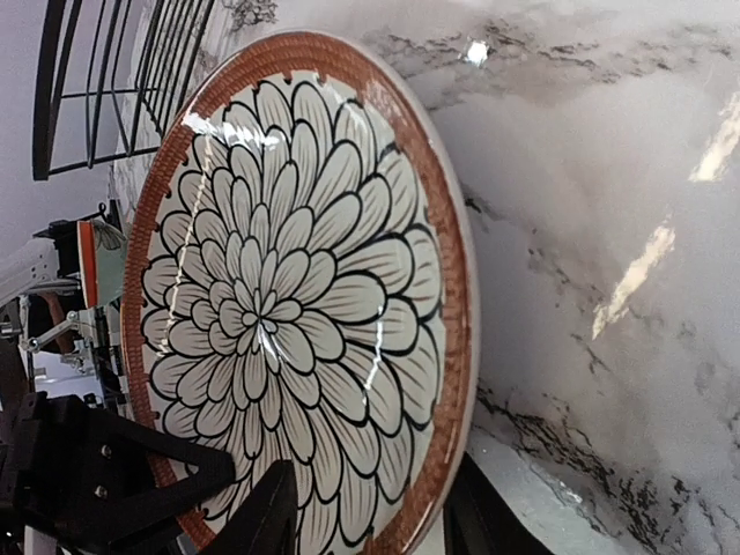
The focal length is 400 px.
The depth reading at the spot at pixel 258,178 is 15.6 cm.
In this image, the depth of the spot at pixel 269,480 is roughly 7.9 cm.
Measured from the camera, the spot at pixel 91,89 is 57.3 cm away.
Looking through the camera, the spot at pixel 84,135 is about 63.1 cm away.
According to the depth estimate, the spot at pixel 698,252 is 6.1 cm from the camera.
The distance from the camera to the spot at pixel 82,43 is 51.4 cm.
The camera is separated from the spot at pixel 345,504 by 11.5 cm.
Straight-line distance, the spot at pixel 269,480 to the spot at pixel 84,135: 83.1 cm.
